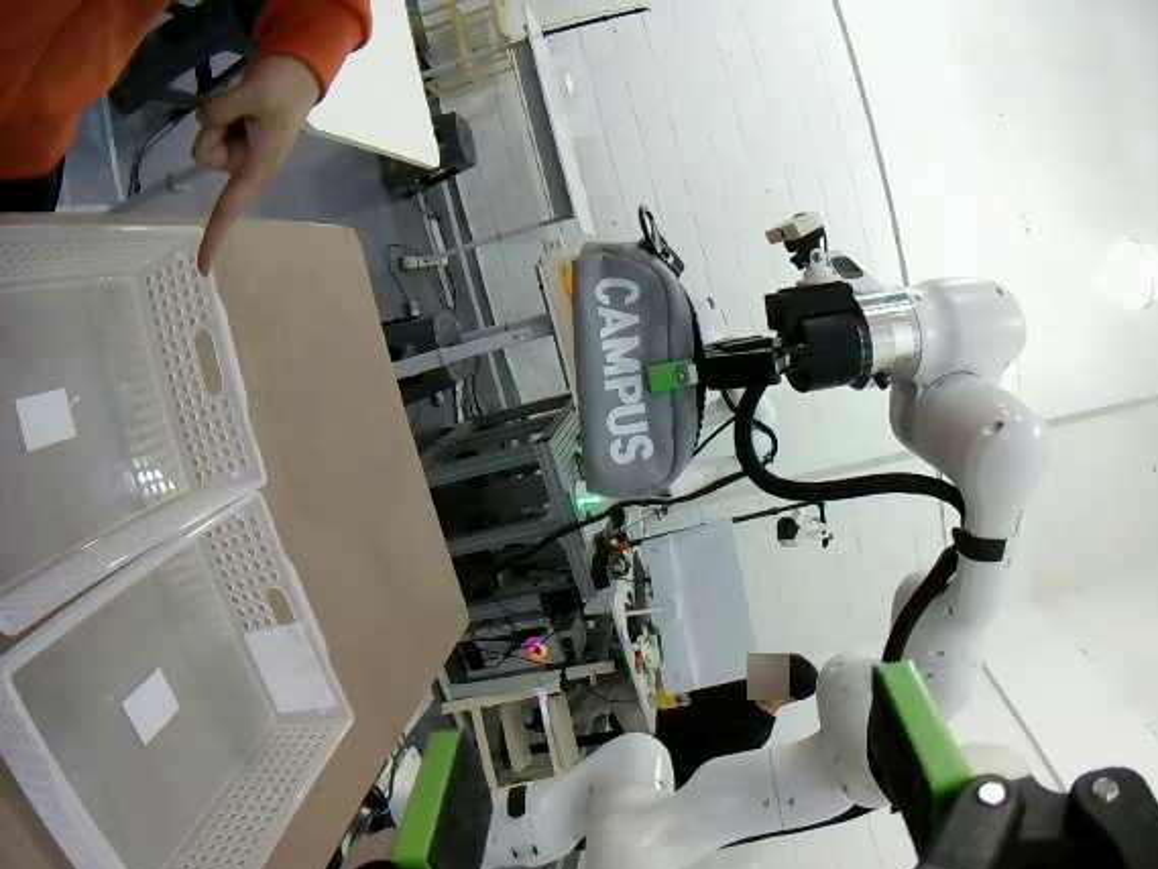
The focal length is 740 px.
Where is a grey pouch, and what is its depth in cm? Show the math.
Position in the image: (635, 324)
Endpoints: (633, 245), (641, 498)
Apparent size = √((641 − 633)² + (498 − 245)²) = 253 px
Actual size ≈ 20.4 cm
Distance = focal length × actual size / apparent size = 740 × 20.4 / 253 = 59.7 cm
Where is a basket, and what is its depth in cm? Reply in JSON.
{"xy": [174, 711], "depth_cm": 44.7}
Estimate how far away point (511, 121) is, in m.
3.392
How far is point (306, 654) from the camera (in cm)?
55.7
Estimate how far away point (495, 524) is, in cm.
275.5
